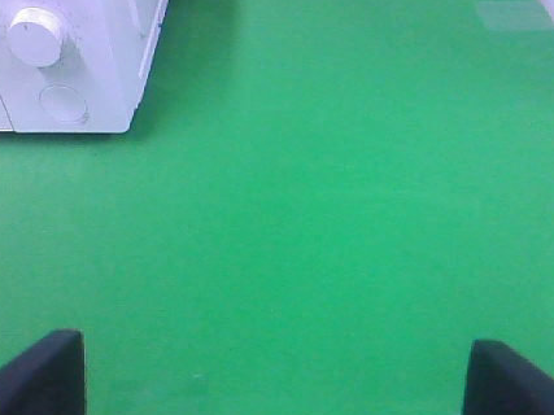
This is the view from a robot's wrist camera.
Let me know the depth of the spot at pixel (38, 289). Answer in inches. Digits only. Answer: 16.7
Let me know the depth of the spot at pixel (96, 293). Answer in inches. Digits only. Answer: 16.5
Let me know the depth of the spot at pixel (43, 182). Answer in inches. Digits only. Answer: 19.4
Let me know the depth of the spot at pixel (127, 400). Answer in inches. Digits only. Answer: 14.5
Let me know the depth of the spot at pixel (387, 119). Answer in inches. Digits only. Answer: 20.9
